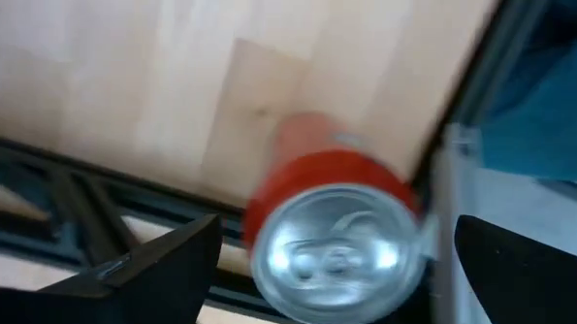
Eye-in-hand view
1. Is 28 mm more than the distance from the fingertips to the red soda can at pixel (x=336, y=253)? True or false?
true
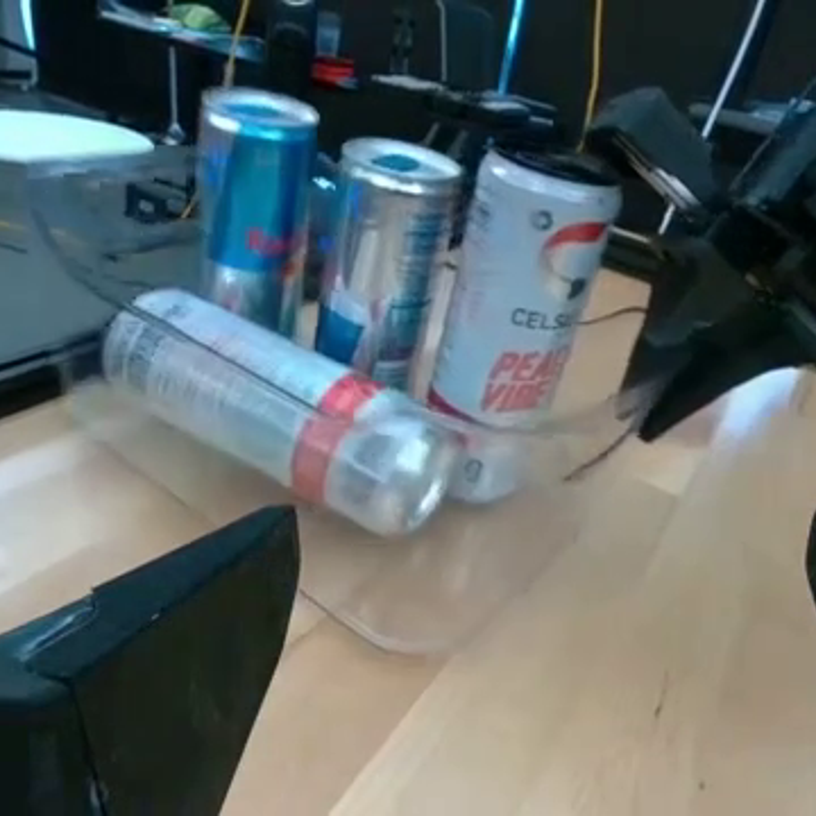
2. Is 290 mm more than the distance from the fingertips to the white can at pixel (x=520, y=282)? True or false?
true
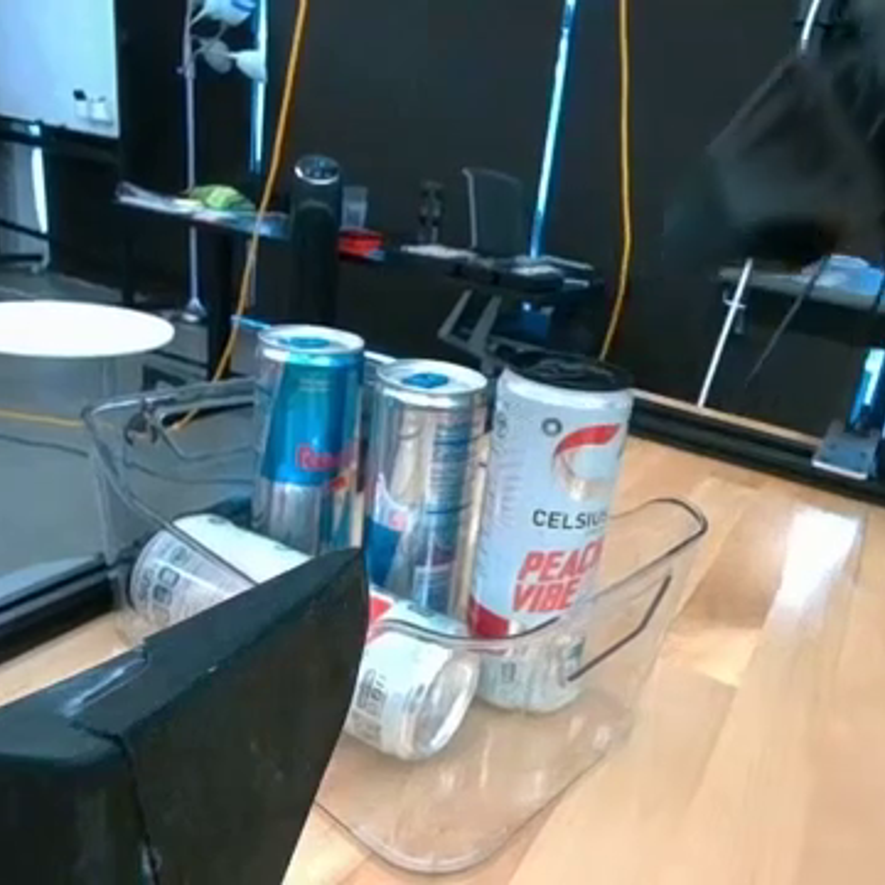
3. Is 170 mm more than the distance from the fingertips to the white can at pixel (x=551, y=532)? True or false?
false
